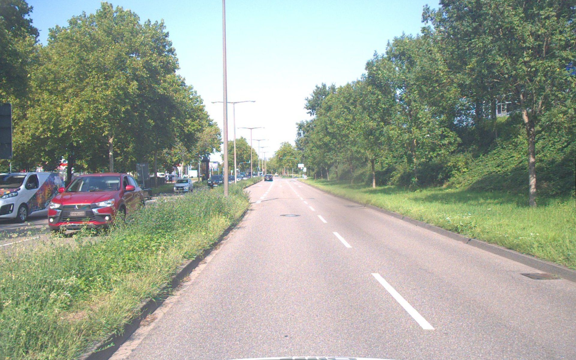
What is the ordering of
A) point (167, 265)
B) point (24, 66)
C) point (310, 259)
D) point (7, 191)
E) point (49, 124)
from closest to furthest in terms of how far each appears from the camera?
1. point (167, 265)
2. point (310, 259)
3. point (7, 191)
4. point (24, 66)
5. point (49, 124)

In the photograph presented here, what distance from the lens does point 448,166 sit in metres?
34.1

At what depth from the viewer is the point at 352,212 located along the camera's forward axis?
69.6 ft

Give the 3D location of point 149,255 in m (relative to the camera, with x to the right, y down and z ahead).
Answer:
(-2.29, 1.19, 7.75)

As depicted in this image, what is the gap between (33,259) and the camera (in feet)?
15.7

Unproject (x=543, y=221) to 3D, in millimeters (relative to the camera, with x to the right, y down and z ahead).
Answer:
(6302, 1077, 12190)

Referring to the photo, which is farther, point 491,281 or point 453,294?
point 491,281

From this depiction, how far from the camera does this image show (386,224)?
53.4ft

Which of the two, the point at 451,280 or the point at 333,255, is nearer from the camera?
the point at 451,280

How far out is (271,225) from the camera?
15.3 m

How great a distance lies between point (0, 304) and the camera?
4.21 metres

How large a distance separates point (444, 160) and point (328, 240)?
81.5ft

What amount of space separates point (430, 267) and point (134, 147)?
48065 mm

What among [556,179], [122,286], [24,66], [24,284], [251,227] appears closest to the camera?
[24,284]

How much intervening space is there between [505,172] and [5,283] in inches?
1035

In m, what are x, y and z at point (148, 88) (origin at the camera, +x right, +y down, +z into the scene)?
(-11.93, -7.03, 40.17)

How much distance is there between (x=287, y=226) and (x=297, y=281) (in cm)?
797

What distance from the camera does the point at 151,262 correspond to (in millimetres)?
6474

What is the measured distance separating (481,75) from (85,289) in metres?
14.9

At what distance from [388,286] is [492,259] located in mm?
3576

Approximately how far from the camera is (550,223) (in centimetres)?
1136

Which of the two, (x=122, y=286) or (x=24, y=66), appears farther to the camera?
(x=24, y=66)

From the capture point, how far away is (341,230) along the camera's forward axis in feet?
47.0
